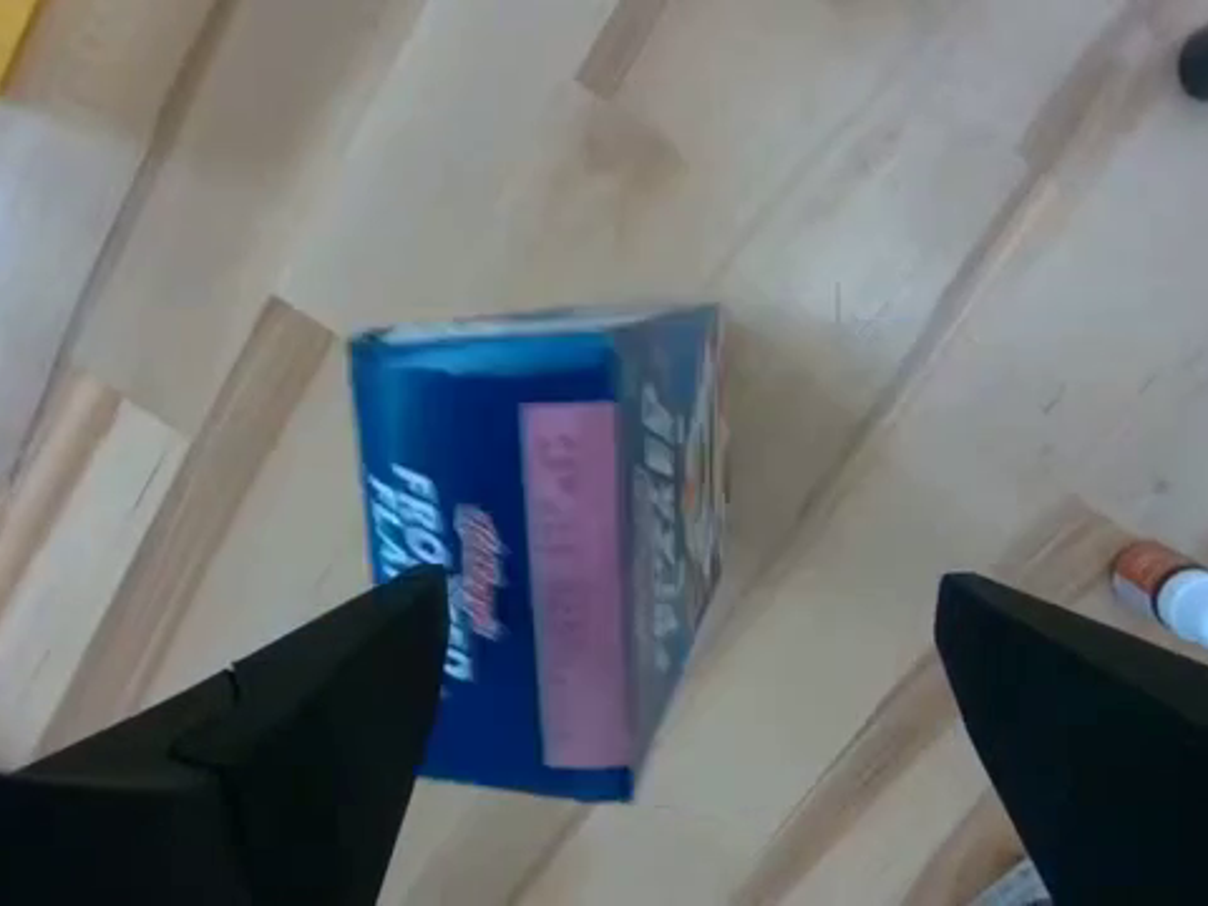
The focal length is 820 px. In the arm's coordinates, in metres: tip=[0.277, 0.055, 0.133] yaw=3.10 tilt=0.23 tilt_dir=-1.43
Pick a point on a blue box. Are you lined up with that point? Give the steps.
Blue box: pixel (542, 547)
Where the gripper would land: (677, 471)
Offset right in the image ≈ -0.021 m
Offset up in the image ≈ 0.005 m (measured in the arm's xy plane; from this camera angle, the point appears below the landing spot)
Image right, in the arm's axes = (cos(yaw), sin(yaw)) = (cos(3.10), sin(3.10)) = (-0.999, 0.042)
Image up, in the arm's axes = (-sin(yaw), cos(yaw)) = (-0.042, -0.999)
Move = offset right × image right + offset up × image up = -0.021 × (-0.999, 0.042) + 0.005 × (-0.042, -0.999) = (0.021, -0.006) m
New position = tip + move = (0.277, 0.055) + (0.021, -0.006) = (0.298, 0.049) m
Distance to move = √(0.021² + (-0.006)²) = 0.022 m
Lined up (within 0.02 m)? 0.022 ≥ 0.02, so no
